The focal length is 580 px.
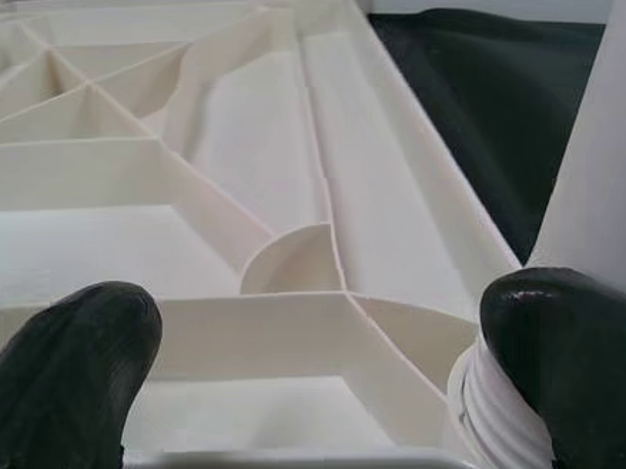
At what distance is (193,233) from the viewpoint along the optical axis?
197 mm

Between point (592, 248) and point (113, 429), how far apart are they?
7.4cm

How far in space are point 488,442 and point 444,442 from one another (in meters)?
0.01

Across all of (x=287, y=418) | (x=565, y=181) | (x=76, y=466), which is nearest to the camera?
(x=76, y=466)

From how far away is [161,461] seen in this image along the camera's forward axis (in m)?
0.10

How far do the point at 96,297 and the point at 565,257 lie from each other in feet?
0.24

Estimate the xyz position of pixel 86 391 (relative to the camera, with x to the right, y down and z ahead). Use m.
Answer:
(-0.028, 0.020, 0.070)

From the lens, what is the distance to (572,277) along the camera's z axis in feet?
0.28

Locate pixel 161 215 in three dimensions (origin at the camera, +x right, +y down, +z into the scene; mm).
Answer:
(-55, -7, 205)

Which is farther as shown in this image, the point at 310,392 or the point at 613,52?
the point at 310,392

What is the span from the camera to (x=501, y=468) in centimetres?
9.8

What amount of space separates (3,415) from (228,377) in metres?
0.09

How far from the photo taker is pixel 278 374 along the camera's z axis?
15.1 centimetres

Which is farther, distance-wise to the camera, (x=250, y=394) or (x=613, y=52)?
(x=250, y=394)

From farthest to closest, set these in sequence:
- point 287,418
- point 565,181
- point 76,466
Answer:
point 287,418 → point 565,181 → point 76,466

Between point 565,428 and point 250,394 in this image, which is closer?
point 565,428

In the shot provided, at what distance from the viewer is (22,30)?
365mm

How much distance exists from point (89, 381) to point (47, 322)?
10 mm

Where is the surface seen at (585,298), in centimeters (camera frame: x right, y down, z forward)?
(3.7, 0.9, 8.0)

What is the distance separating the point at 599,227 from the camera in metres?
0.09

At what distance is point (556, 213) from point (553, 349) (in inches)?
0.91

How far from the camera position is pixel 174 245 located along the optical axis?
0.19 m

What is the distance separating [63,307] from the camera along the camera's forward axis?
0.08 meters
